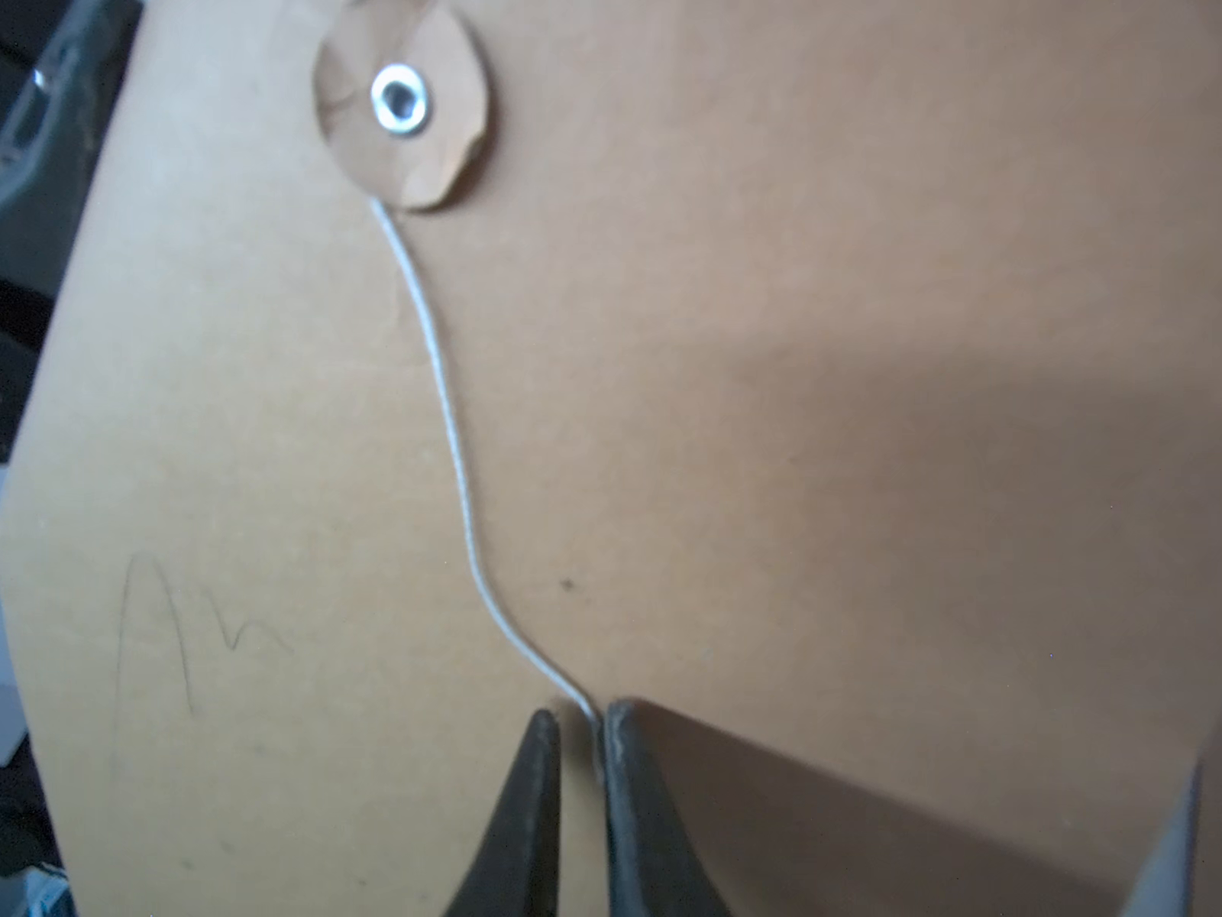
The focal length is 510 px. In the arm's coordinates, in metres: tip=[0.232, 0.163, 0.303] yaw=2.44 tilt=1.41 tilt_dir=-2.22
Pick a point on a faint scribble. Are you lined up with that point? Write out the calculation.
Faint scribble: at (182, 627)
Spot straight below the gripper: (586, 740)
Offset right in the picture ≈ -0.098 m
Offset up in the picture ≈ 0.029 m
Picture right, in the arm's axes = (cos(yaw), sin(yaw)) = (cos(2.44), sin(2.44)) = (-0.764, 0.645)
Picture up, in the arm's axes = (-sin(yaw), cos(yaw)) = (-0.645, -0.764)
Move = offset right · picture right + offset up · picture up = -0.098 · (-0.764, 0.645) + 0.029 · (-0.645, -0.764) = (0.056, -0.085) m
Target = tip + move = (0.232, 0.163) + (0.056, -0.085) = (0.288, 0.078) m
Length of the move = √(0.056² + (-0.085)²) = 0.102 m
Lined up (within 0.02 m)? 0.102 ≥ 0.02, so no
